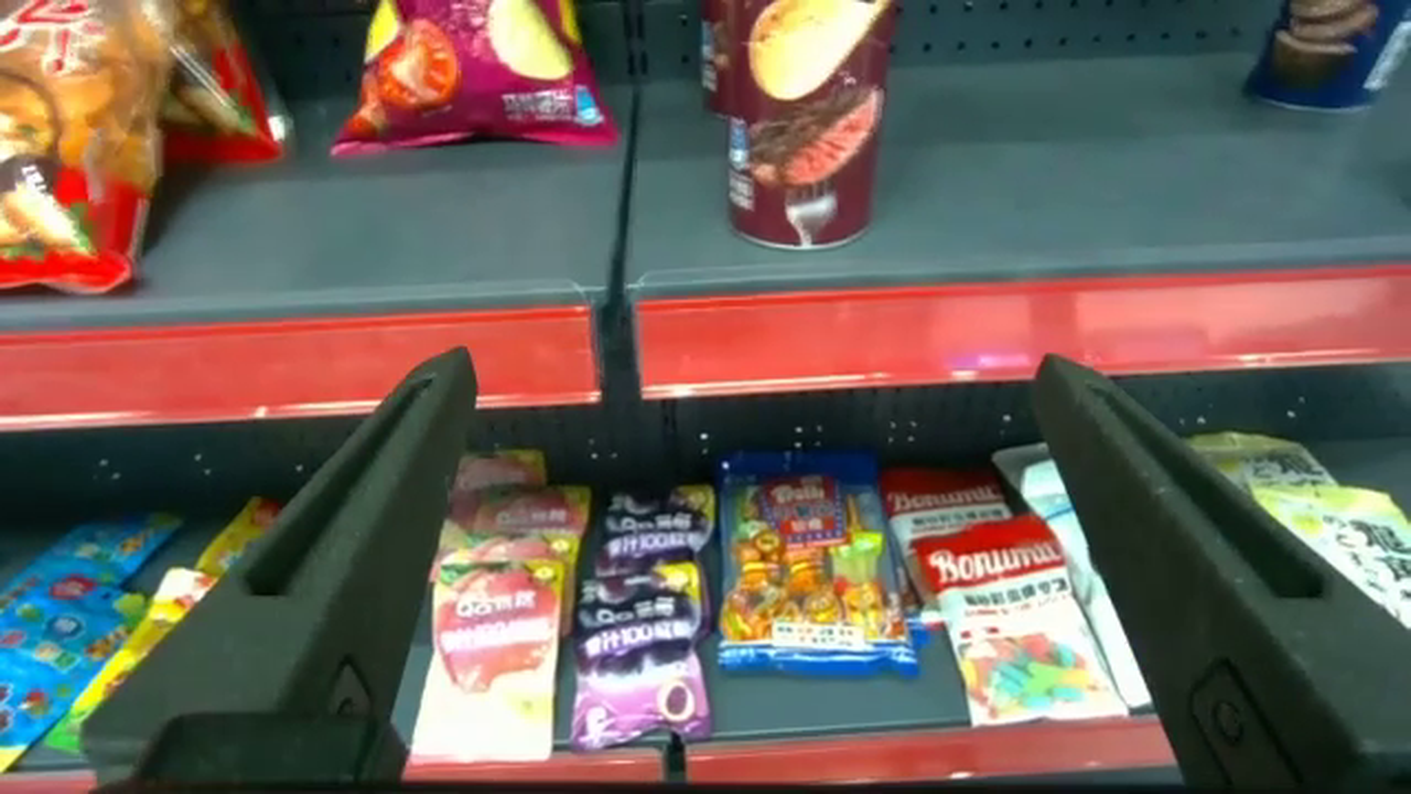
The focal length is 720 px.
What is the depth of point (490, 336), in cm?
28.6
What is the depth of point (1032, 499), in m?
0.663
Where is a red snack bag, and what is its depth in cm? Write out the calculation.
Location: (477, 69)
Opposite edges: (362, 77), (589, 69)
Span in pixels = sqrt((589 - 362)^2 + (77 - 69)^2) = 227 px
Actual span: about 13.0 cm
Distance = focal length * actual span / span in pixels = 720 * 13.0 / 227 = 41.2 cm
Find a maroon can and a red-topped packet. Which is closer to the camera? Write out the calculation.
Maroon can: pixel (805, 89), depth: about 27.2 cm
Red-topped packet: pixel (1037, 676), depth: about 57.3 cm
Comparison: 27.2 < 57.3
Closer: maroon can
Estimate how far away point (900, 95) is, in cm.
46.6
